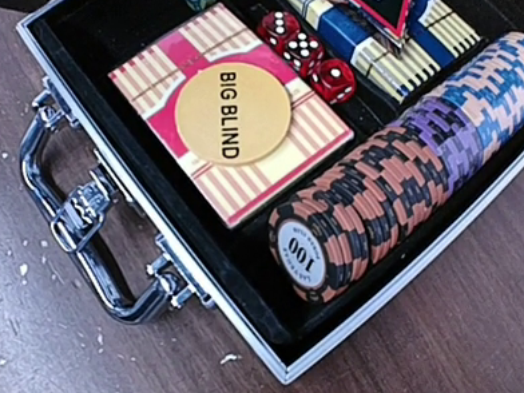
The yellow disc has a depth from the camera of 17.9cm.
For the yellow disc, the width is 4.7cm.
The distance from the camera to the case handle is 17.6cm.
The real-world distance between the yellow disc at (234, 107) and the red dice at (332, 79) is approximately 5.3cm.
